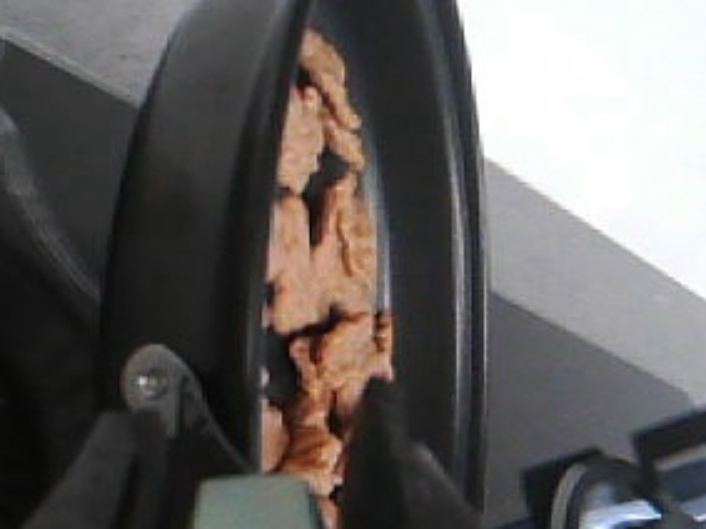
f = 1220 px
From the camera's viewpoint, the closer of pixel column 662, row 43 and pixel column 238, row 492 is pixel column 238, row 492.
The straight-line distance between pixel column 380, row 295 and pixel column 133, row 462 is 17.2cm.
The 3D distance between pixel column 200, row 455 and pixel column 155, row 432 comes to 1.1cm.
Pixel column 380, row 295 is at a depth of 27.5cm.
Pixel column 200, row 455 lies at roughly 12.4cm from the camera.
